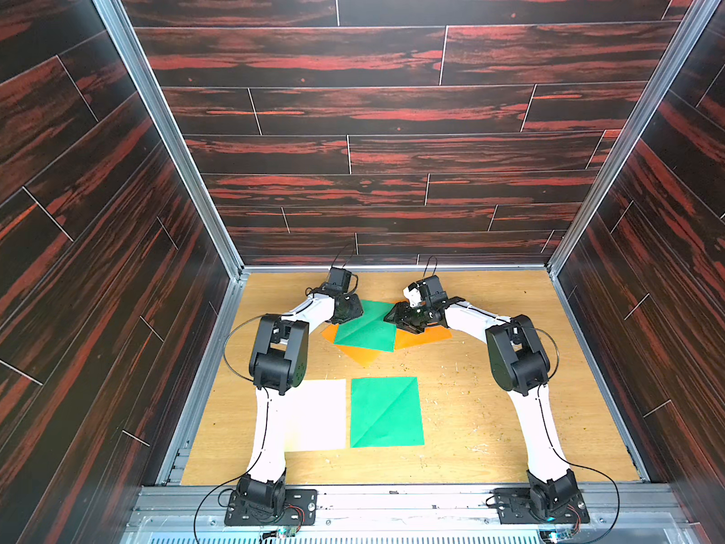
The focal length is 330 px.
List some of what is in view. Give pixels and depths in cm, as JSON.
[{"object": "aluminium left base rail", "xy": [172, 473], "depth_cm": 82.3}, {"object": "aluminium front frame rail", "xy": [160, 513], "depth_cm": 74.2}]
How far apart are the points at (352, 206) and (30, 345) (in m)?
0.79
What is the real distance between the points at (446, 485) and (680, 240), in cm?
76.8
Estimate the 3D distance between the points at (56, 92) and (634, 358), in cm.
136.5
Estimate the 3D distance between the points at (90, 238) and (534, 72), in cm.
100.5
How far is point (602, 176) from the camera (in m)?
0.96
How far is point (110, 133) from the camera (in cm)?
68.6
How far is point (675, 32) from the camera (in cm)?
71.8
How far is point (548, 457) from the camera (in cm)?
64.4
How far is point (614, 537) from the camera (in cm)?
69.7
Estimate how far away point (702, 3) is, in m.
0.66
